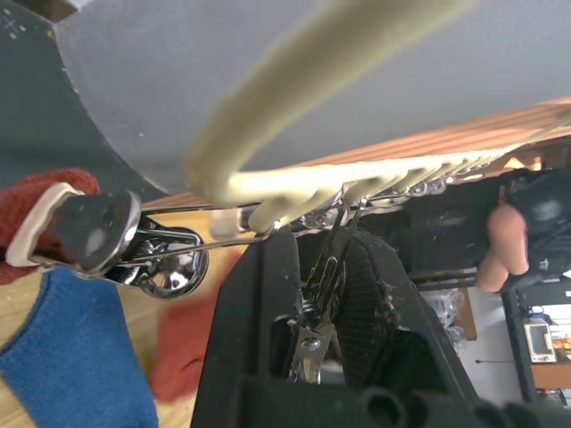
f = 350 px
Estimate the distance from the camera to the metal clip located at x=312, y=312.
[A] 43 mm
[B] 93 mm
[B] 93 mm
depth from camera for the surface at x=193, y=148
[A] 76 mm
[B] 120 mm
[A] 76 mm
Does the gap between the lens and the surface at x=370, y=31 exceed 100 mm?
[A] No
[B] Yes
[A] No
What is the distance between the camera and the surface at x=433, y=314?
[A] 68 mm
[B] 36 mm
[A] 68 mm
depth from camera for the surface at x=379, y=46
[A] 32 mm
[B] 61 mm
[B] 61 mm
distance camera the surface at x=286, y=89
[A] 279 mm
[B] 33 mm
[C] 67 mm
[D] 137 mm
[C] 67 mm
